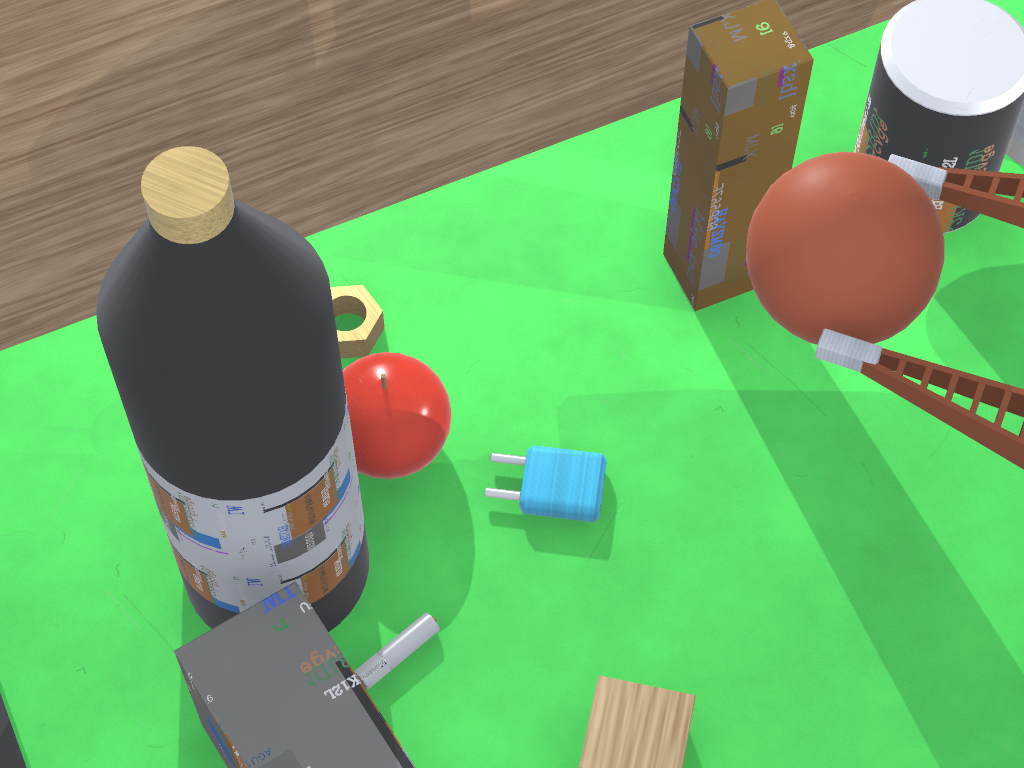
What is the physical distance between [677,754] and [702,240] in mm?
253

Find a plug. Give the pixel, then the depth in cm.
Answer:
(557, 483), 97.4 cm

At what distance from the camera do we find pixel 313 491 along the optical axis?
2.733 feet

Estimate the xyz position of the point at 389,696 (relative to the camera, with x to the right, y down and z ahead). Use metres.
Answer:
(-0.056, 0.143, 0.936)

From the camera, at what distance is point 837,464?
0.995 meters

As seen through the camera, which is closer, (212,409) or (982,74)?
(212,409)

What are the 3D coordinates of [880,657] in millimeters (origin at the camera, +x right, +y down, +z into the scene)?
(170, 126, 945)

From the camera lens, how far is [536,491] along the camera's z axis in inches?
38.27

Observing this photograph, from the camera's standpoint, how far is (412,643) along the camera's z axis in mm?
939

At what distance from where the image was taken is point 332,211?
1.462m

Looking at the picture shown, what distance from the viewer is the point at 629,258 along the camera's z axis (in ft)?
3.458

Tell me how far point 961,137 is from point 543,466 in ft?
0.839

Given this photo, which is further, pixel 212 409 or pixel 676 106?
pixel 676 106

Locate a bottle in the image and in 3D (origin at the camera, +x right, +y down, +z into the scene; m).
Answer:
(236, 395), at (-0.100, 0.004, 0.744)

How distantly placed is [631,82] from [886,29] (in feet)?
1.674

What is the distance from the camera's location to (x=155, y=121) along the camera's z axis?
4.252 feet

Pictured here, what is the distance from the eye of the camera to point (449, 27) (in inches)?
53.01

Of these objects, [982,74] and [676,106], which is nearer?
[982,74]

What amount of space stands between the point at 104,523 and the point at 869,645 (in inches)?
14.42
